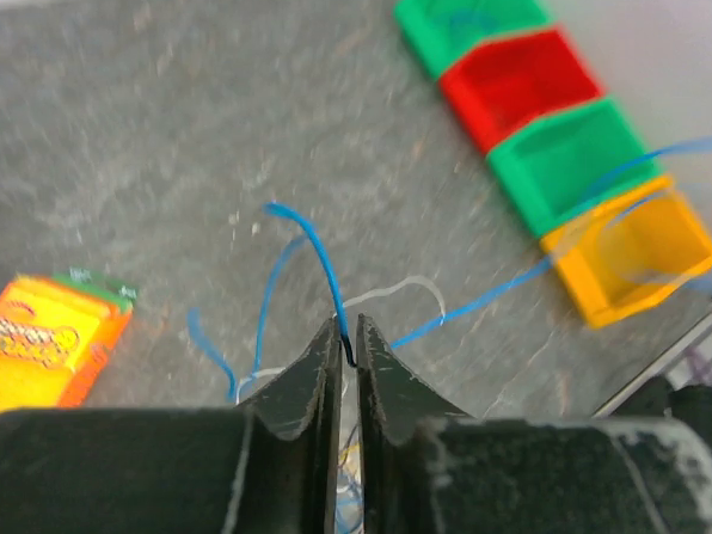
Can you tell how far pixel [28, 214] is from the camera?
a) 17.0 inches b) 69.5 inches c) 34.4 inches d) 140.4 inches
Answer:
a
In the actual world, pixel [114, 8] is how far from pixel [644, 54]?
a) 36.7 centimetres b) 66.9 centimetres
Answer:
b
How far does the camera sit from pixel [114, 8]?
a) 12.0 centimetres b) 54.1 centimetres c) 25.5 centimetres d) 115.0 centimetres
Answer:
b
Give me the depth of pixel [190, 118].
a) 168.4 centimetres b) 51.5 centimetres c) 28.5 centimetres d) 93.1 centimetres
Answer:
b
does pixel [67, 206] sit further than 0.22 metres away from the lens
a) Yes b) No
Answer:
a
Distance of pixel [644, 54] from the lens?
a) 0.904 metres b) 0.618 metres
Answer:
b
